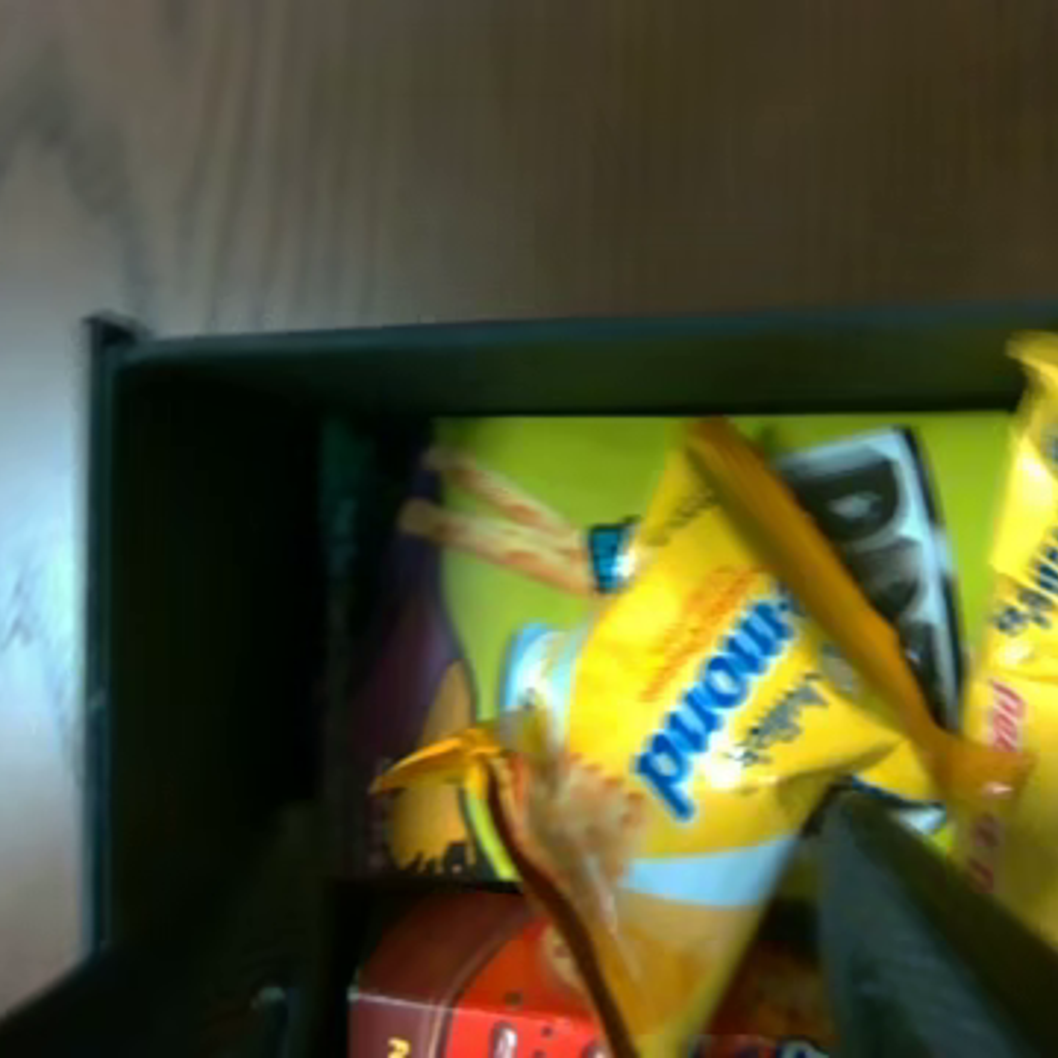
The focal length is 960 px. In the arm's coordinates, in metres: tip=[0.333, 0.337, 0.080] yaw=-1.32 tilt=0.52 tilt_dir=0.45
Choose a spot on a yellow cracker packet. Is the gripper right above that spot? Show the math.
Yellow cracker packet: at (650, 780)
Going straight down, the gripper lands at: (583, 818)
Error right in the image ≈ 0.009 m
Error up in the image ≈ 0.006 m
Image right, in the arm's axes = (cos(yaw), sin(yaw)) = (cos(-1.32), sin(-1.32)) = (0.248, -0.969)
Image up, in the arm's axes = (-sin(yaw), cos(yaw)) = (0.969, 0.248)
Move = error right × image right + error up × image up = 0.009 × (0.248, -0.969) + 0.006 × (0.969, 0.248) = (0.008, -0.007) m
Target = tip + move = (0.333, 0.337) + (0.008, -0.007) = (0.341, 0.330) m
Distance to move = √(0.008² + (-0.007)²) = 0.011 m
Lined up (within 0.02 m)? 0.011 < 0.02, so yes
